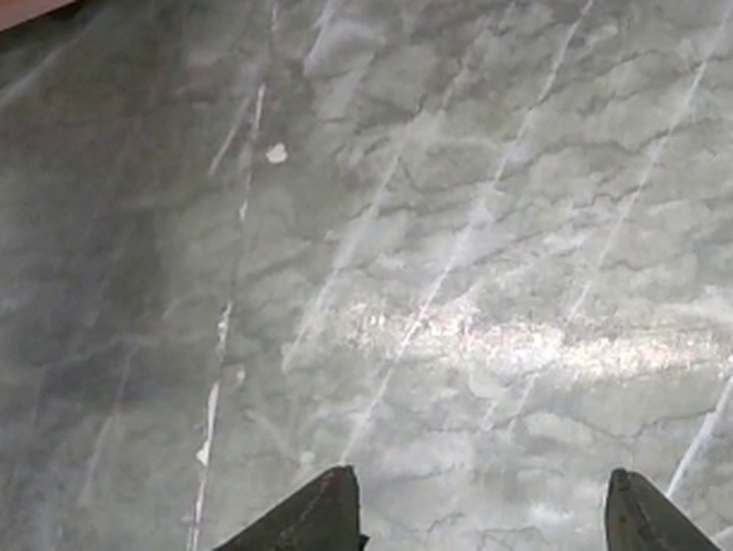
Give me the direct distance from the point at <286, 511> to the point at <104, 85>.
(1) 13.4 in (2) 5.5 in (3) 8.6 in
3
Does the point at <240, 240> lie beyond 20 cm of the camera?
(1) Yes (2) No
1
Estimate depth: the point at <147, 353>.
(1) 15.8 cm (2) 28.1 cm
2
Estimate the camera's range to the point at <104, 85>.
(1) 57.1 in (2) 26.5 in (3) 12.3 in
3
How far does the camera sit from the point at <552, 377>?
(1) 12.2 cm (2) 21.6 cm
2
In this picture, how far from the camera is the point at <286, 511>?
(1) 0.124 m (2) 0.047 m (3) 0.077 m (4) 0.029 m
1
